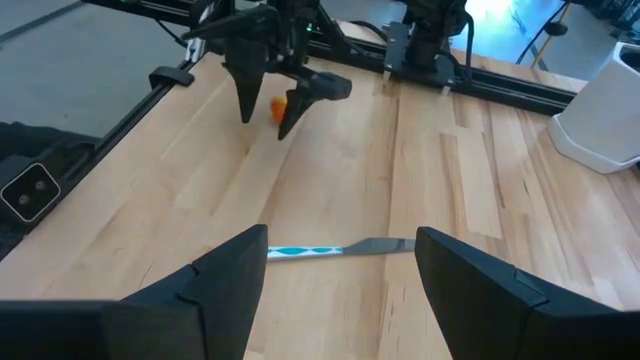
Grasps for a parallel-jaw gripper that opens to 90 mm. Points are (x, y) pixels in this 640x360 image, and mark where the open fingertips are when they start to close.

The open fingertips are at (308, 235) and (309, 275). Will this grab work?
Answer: Yes

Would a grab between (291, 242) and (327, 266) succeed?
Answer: No

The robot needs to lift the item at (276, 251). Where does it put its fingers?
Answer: [[307, 240], [310, 268]]

